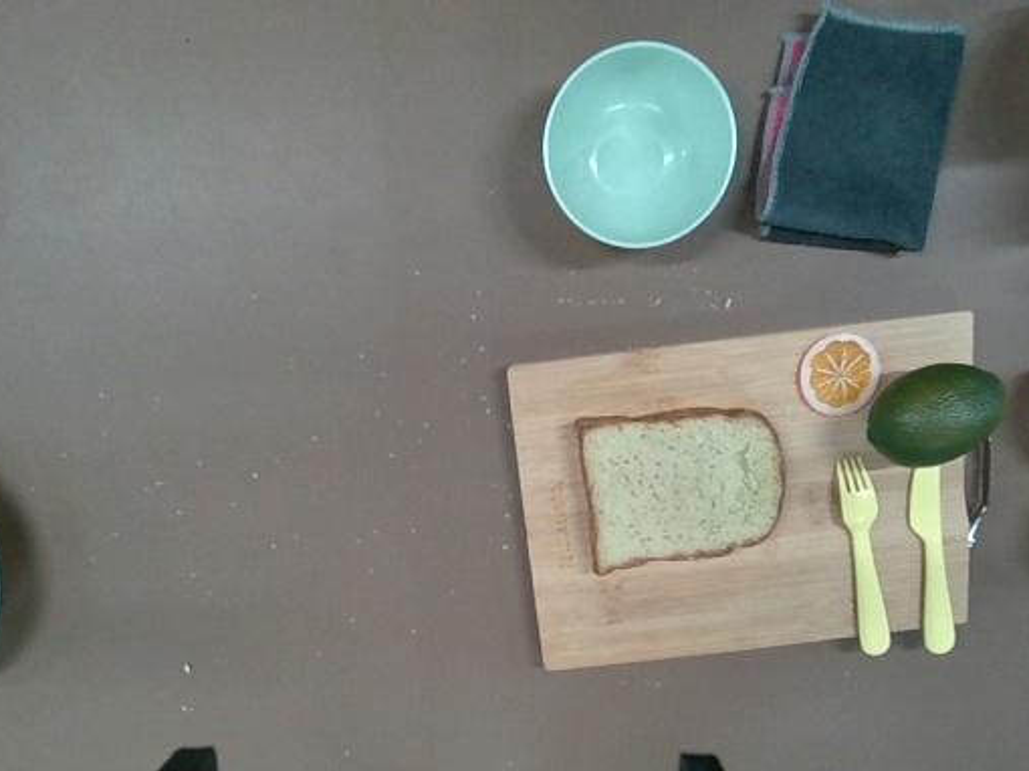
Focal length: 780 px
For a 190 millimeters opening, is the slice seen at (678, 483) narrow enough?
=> Yep
